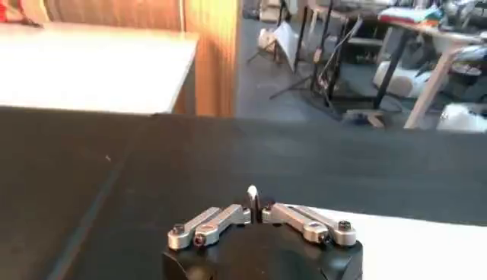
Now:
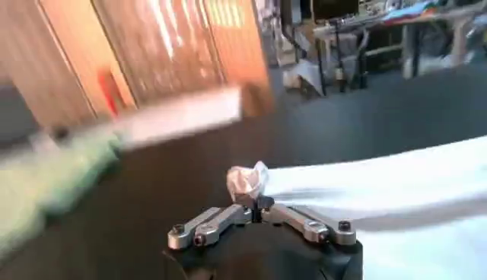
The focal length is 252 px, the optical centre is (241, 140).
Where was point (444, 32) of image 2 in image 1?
[426, 46]
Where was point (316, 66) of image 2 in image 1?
[296, 35]
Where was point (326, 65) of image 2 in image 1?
[307, 37]
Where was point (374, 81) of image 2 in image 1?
[347, 70]
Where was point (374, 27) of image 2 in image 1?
[369, 16]
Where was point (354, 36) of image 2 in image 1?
[346, 19]
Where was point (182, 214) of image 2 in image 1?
out of view
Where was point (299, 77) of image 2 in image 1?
[275, 42]
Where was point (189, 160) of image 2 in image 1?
[34, 193]
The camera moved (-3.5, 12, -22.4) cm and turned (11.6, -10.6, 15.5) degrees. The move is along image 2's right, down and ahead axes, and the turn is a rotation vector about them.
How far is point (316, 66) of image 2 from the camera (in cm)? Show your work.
In image 1: (296, 35)
Lens distortion: small
Without the rotation = (296, 35) rotated by (-11.6, 10.6, -15.5) degrees = (318, 70)
Parallax in y = 70 − 66 = 4 px, too small to triangulate
Estimated depth ≈ 342.8 cm
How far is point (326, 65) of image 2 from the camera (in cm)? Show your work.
In image 1: (307, 37)
Lens distortion: small
Without the rotation = (307, 37) rotated by (-11.6, 10.6, -15.5) degrees = (329, 69)
Parallax in y = 69 − 65 = 4 px, too small to triangulate
Estimated depth ≈ 347.2 cm
